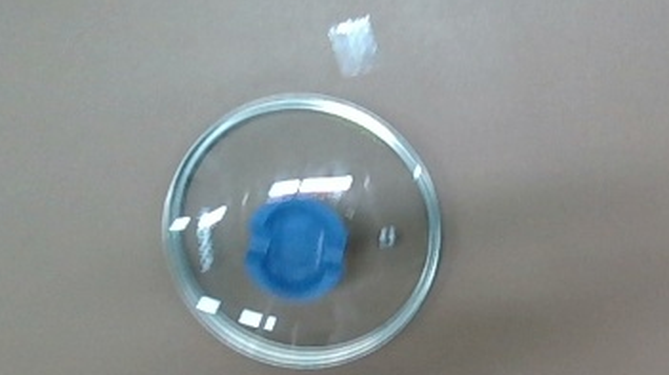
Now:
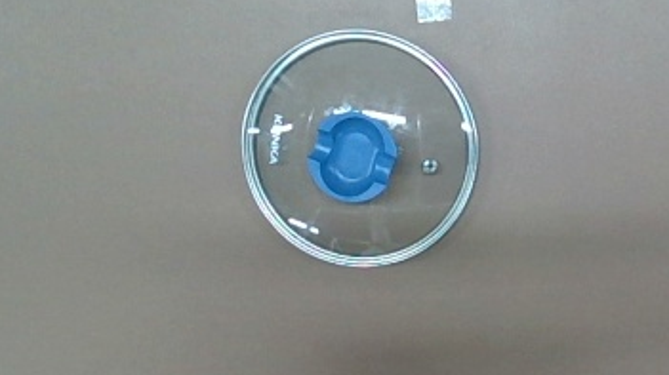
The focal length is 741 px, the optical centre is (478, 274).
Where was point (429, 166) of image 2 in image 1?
[387, 236]
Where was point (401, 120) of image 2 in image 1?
[345, 190]
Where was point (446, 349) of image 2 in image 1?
out of view
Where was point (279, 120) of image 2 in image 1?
[205, 216]
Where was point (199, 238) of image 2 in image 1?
[140, 364]
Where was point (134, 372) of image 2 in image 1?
out of view
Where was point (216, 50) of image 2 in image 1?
[117, 149]
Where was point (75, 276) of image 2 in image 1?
out of view
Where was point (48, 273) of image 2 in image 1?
out of view
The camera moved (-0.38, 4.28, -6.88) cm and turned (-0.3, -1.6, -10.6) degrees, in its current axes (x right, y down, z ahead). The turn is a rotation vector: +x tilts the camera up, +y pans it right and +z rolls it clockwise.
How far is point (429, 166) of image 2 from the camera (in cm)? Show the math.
In image 1: (387, 236)
Lens distortion: small
Without the rotation = (387, 236) rotated by (0.3, 1.6, 10.6) degrees = (417, 218)
Parallax in y = 218 - 166 = 52 px
Pixels from centre = 218 - 274 = -56 px
Depth = (focal length * move down - pixels from centre * move ahead) / parallax = (741 * 4.28 - (-56) * (-6.88)) / 52 = (3171.48 - 385.28) / 52 = 2786.2 / 52 = 53.6 cm
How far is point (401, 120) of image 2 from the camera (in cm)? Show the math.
In image 1: (345, 190)
Lens distortion: small
Without the rotation = (345, 190) rotated by (0.3, 1.6, 10.6) degrees = (384, 165)
Parallax in y = 165 - 120 = 45 px
Pixels from centre = 165 - 274 = -109 px
Depth = (focal length * move down - pixels from centre * move ahead) / parallax = (741 * 4.28 - (-109) * (-6.88)) / 45 = (3171.48 - 749.92) / 45 = 2421.56 / 45 = 53.8 cm
